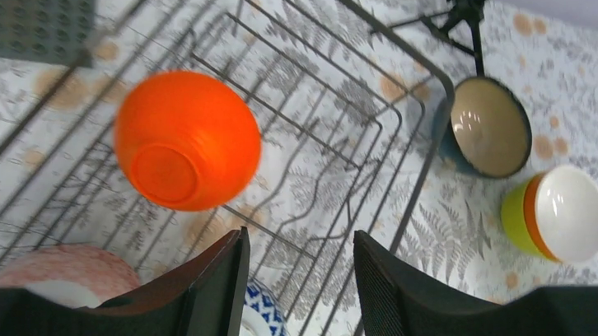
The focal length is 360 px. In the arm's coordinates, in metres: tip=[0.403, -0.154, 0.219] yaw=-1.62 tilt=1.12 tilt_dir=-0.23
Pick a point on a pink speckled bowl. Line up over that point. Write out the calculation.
Pink speckled bowl: at (77, 275)
Going straight down, the gripper lands at: (224, 252)
Gap right in the picture ~ -0.108 m
Gap up in the picture ~ -0.020 m
Picture right, in the arm's axes = (cos(yaw), sin(yaw)) = (cos(-1.62), sin(-1.62)) = (-0.049, -0.999)
Picture up, in the arm's axes = (-sin(yaw), cos(yaw)) = (0.999, -0.049)
Move = gap right * picture right + gap up * picture up = -0.108 * (-0.049, -0.999) + (-0.020) * (0.999, -0.049) = (-0.015, 0.109) m
Target = tip + move = (0.403, -0.154) + (-0.015, 0.109) = (0.388, -0.045) m
Distance to move = sqrt((-0.015)**2 + 0.109**2) = 0.110 m
Lined up before moving (within 0.02 m)? 0.110 >= 0.02, so no
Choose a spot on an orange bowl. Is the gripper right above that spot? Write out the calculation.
Orange bowl: at (187, 146)
Going straight down, the gripper lands at: (224, 252)
Gap right in the picture ~ -0.045 m
Gap up in the picture ~ 0.062 m
Picture right, in the arm's axes = (cos(yaw), sin(yaw)) = (cos(-1.62), sin(-1.62)) = (-0.049, -0.999)
Picture up, in the arm's axes = (-sin(yaw), cos(yaw)) = (0.999, -0.049)
Move = gap right * picture right + gap up * picture up = -0.045 * (-0.049, -0.999) + 0.062 * (0.999, -0.049) = (0.064, 0.042) m
Target = tip + move = (0.403, -0.154) + (0.064, 0.042) = (0.467, -0.112) m
Distance to move = sqrt(0.064**2 + 0.042**2) = 0.077 m
Lined up (within 0.02 m)? 0.077 >= 0.02, so no
